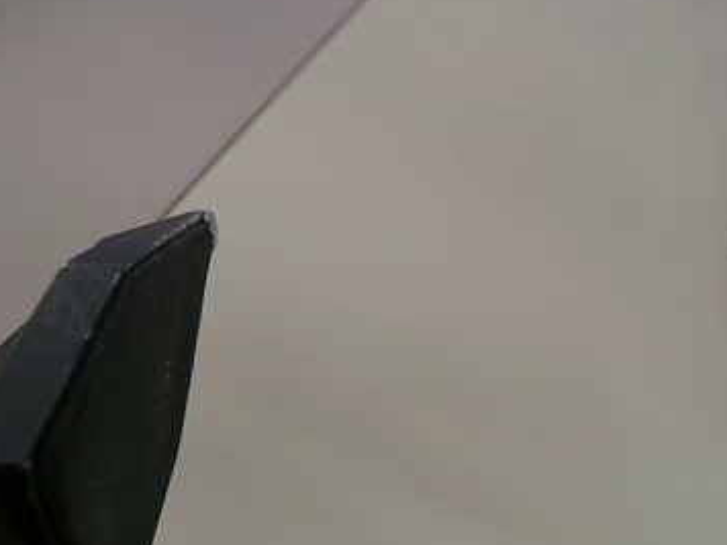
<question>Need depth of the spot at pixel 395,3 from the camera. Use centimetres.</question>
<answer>approx. 30.9 centimetres</answer>
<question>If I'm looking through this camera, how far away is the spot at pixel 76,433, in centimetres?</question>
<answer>approx. 6.6 centimetres</answer>
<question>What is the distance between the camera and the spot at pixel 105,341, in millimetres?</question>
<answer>approx. 70 millimetres</answer>
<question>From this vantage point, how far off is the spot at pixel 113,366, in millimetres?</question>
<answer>approx. 72 millimetres</answer>
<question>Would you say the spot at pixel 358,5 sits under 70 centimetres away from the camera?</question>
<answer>yes</answer>
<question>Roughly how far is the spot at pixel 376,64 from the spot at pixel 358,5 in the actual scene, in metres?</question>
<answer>approx. 0.036 metres</answer>
